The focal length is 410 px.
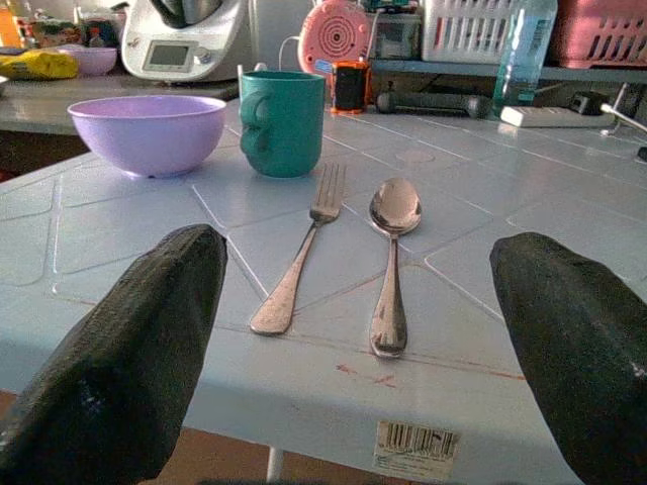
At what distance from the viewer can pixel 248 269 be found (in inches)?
9.84

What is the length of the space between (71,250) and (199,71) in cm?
73.8

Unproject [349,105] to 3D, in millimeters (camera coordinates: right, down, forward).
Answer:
(49, -230, 718)

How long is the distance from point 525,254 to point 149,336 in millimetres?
76

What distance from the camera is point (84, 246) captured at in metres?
0.267

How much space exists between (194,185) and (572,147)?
0.507m

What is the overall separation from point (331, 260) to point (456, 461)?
0.134 metres

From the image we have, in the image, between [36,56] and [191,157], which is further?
[36,56]

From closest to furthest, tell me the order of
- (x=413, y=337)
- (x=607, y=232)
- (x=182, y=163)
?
(x=413, y=337) < (x=607, y=232) < (x=182, y=163)

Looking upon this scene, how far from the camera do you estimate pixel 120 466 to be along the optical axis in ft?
0.200

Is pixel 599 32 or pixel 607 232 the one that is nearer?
pixel 607 232

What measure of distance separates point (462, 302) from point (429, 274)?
0.031 m

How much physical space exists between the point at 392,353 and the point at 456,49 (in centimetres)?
72.4

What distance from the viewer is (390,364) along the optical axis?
184 millimetres

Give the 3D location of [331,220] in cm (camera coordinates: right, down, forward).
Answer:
(0.7, -1.2, 31.2)

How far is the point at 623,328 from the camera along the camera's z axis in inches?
2.39

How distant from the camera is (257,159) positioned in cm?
37.6

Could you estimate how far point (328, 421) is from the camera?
168 millimetres

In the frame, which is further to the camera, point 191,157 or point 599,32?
point 599,32

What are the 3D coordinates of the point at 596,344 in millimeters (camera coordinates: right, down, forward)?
(43, 17, 63)

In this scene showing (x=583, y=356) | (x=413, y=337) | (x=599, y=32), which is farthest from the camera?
(x=599, y=32)

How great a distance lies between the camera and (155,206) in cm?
32.8

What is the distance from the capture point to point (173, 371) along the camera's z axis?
0.070 meters
